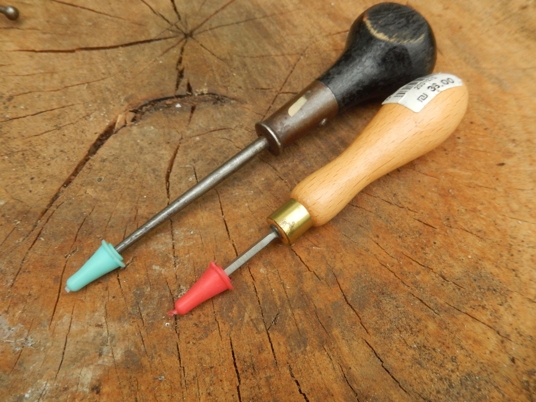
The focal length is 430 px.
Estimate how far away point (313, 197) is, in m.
0.17
